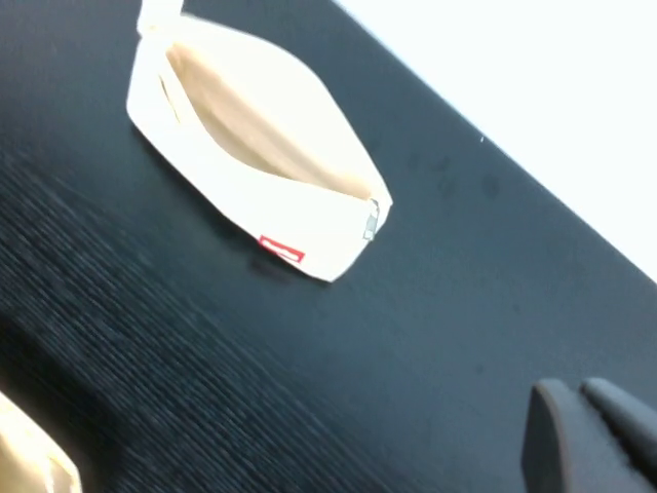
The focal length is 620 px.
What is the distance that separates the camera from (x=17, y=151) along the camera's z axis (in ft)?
1.424

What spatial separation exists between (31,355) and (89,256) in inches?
2.94

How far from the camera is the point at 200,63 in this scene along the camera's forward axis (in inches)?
16.49

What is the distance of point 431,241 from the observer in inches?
20.35

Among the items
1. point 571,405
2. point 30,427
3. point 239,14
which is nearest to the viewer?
point 571,405

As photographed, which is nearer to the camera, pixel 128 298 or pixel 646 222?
pixel 128 298

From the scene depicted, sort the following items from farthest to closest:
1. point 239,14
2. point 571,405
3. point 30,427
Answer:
point 239,14 > point 30,427 > point 571,405

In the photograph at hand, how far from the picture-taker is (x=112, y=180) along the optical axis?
1.470 ft

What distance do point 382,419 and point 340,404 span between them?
3.4cm

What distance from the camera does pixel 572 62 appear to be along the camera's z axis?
50.4cm

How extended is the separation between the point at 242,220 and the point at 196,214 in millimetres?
42

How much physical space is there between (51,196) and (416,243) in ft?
0.917

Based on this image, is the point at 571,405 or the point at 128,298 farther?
the point at 128,298

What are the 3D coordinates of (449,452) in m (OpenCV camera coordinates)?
(0.097, 0.149, 0.464)

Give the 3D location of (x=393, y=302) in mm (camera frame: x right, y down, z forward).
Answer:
(59, 39, 489)

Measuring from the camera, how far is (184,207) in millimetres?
458

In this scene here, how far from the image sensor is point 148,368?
42.0cm

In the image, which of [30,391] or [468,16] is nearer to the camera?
[30,391]

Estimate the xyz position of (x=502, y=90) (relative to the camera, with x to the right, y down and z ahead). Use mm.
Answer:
(162, -144, 551)

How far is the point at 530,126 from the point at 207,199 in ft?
0.982

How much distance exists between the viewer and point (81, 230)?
1.417ft

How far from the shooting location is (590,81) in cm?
50.7

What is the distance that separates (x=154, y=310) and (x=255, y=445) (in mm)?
116
